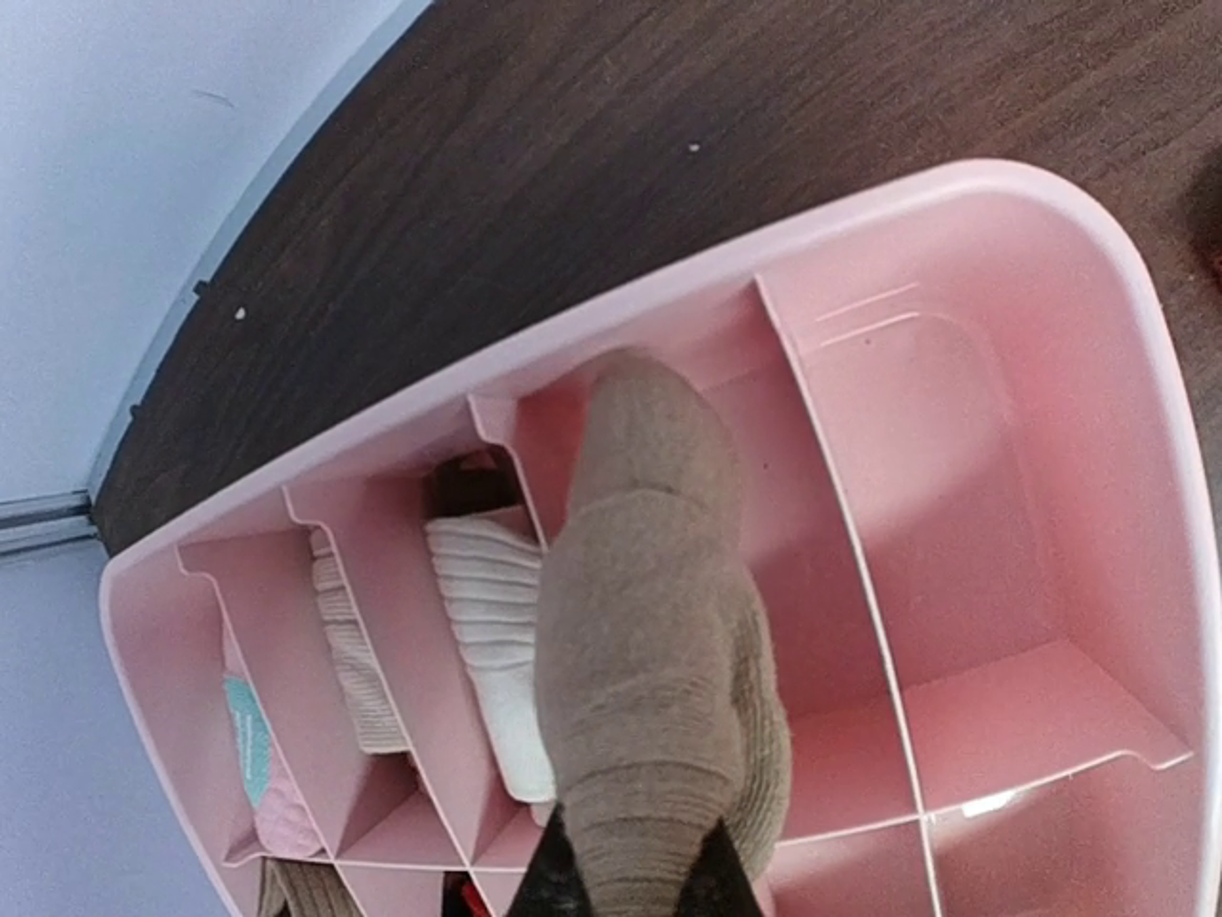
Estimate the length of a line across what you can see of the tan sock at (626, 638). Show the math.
Real size: about 3.6 cm
Endpoints: (537, 656), (762, 613)
Size in pixels = sqrt((762 - 537)^2 + (656 - 613)^2) = 229 px
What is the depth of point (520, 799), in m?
0.16
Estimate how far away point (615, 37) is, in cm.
18.5
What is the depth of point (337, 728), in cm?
17.8
